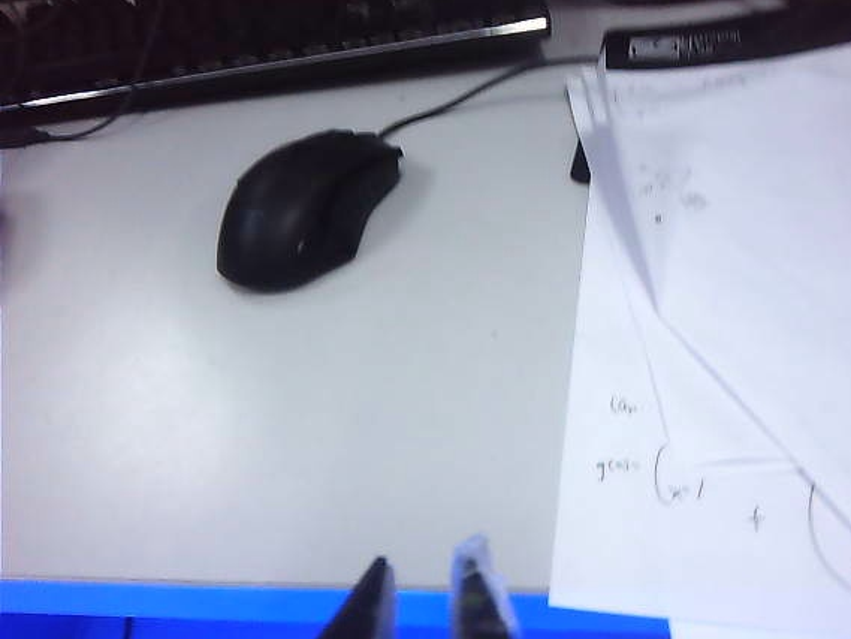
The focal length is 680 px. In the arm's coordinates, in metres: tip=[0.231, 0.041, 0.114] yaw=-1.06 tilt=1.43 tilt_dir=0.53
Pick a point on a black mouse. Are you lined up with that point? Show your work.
Black mouse: at (307, 211)
Going straight down, the gripper lands: below the picture
Gap right in the picture ≈ -0.087 m
Gap up in the picture ≈ 0.215 m
Picture right, in the arm's axes = (cos(yaw), sin(yaw)) = (cos(-1.06), sin(-1.06)) = (0.489, -0.872)
Picture up, in the arm's axes = (-sin(yaw), cos(yaw)) = (0.872, 0.489)
Move = gap right * picture right + gap up * picture up = -0.087 * (0.489, -0.872) + 0.215 * (0.872, 0.489) = (0.145, 0.181) m
New position = tip + move = (0.231, 0.041) + (0.145, 0.181) = (0.376, 0.222) m
Length of the move = sqrt(0.145^2 + 0.181^2) = 0.232 m
Lined up (within 0.02 m)? 0.232 >= 0.02, so no
